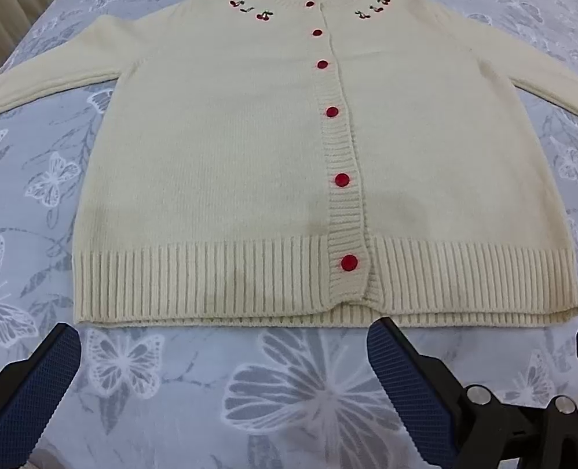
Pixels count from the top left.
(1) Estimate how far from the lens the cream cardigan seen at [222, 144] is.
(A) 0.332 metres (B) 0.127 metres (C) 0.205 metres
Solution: A
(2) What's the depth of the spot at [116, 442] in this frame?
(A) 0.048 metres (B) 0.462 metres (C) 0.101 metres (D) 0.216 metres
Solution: D
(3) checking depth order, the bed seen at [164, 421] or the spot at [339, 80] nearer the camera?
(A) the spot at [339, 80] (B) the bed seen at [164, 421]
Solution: B
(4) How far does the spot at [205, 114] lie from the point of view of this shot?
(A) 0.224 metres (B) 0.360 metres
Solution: B
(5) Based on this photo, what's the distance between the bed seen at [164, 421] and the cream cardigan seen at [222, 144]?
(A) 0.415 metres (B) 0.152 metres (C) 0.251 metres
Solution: C
